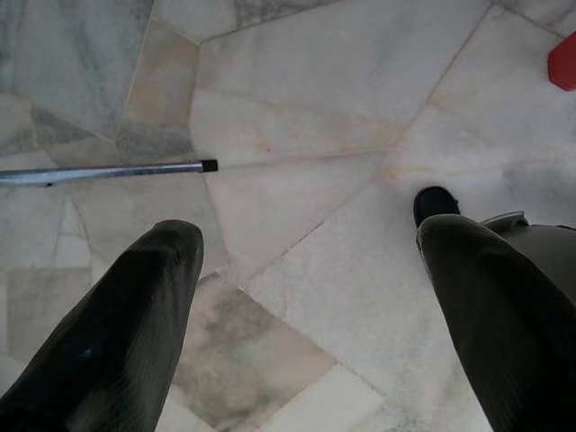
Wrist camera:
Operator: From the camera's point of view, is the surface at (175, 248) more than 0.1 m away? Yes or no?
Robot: No
